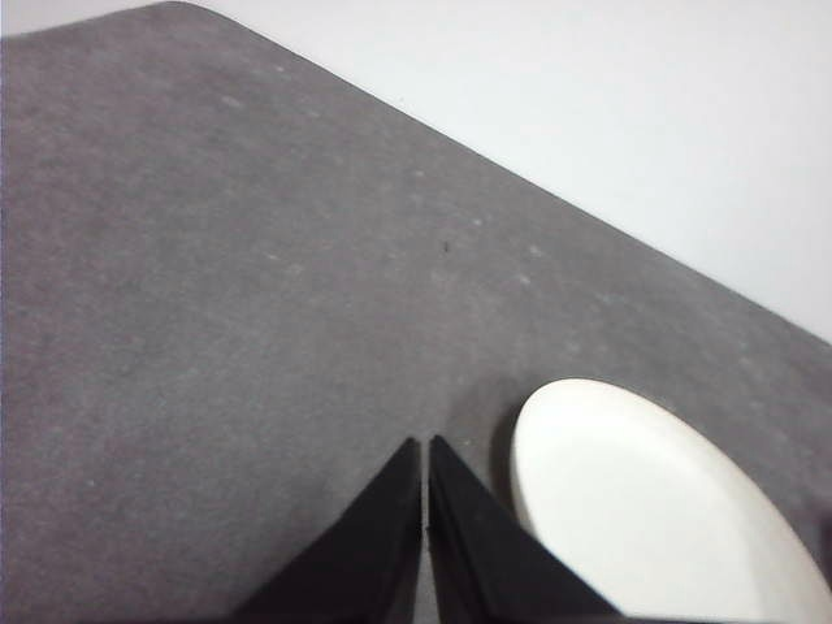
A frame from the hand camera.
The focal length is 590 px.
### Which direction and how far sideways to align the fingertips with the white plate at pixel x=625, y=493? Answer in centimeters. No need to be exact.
Best guess: 12 cm right.

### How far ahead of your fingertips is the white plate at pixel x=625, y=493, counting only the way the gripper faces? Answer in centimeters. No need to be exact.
18 cm along the approach axis.

